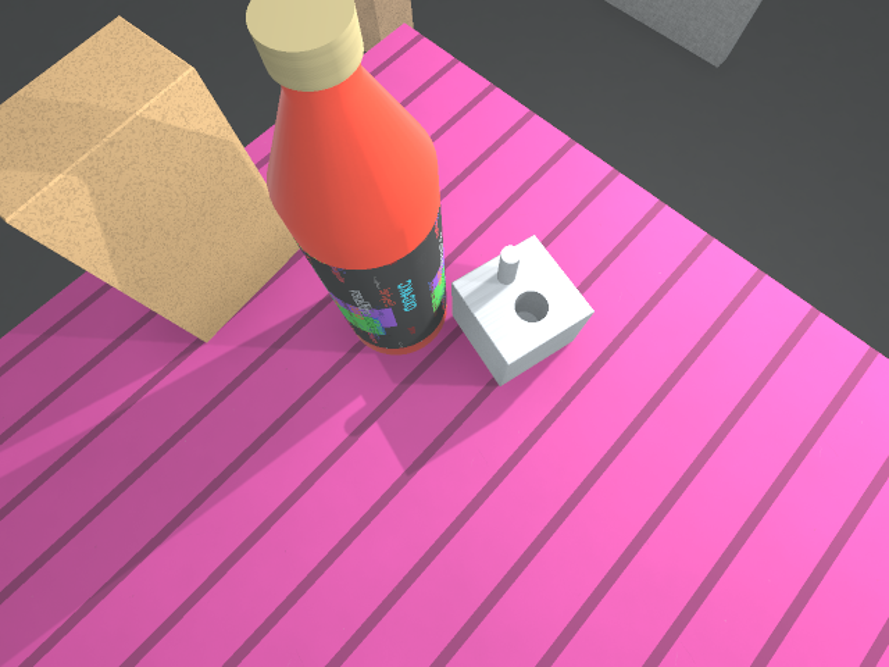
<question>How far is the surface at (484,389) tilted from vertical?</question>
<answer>~90°</answer>
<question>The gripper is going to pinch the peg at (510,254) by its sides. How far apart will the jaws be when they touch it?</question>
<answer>~1.1 cm</answer>
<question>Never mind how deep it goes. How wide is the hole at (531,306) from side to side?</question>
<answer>~2.0 cm</answer>
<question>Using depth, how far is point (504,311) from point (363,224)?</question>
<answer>~12.1 cm</answer>
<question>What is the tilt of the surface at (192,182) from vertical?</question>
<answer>~0°</answer>
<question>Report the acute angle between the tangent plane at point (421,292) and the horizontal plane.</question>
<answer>~90°</answer>
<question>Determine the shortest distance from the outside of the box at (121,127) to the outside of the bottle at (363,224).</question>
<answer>~5.4 cm</answer>
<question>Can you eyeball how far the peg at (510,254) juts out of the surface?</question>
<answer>~2.7 cm</answer>
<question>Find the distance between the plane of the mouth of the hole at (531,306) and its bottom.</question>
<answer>~3.4 cm</answer>
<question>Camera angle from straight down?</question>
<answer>~19°</answer>
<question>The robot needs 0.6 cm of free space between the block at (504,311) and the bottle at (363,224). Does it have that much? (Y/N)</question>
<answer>N</answer>
